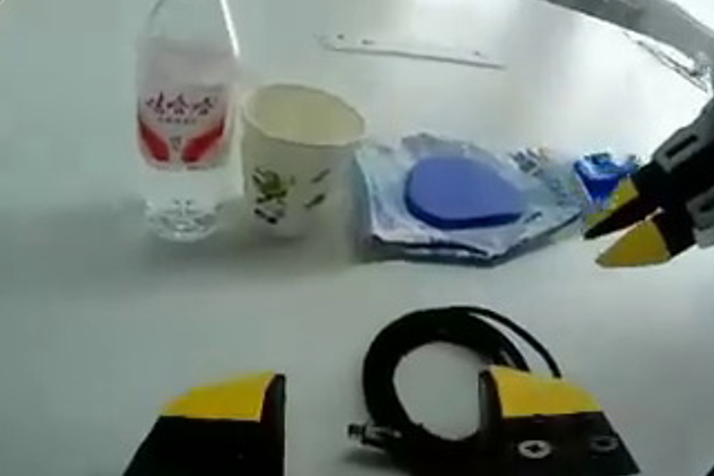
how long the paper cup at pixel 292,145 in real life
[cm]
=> 9.2
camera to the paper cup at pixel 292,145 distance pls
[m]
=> 0.246
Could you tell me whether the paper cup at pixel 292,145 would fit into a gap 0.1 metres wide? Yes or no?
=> yes
